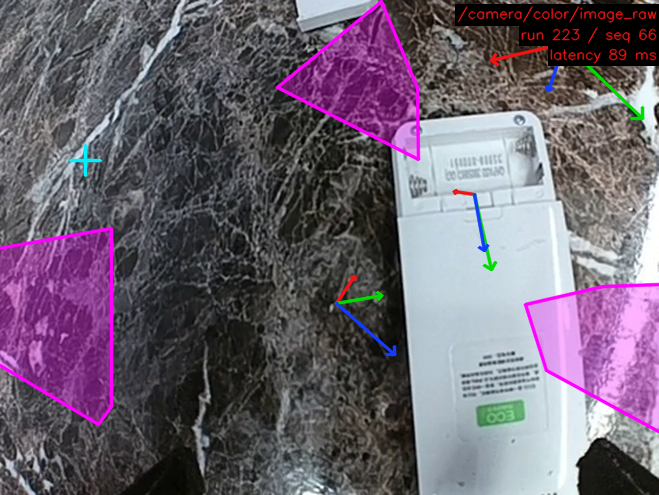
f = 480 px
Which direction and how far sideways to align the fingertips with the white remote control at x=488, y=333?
Right: 0.030 m
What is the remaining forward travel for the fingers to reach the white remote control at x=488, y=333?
0.052 m
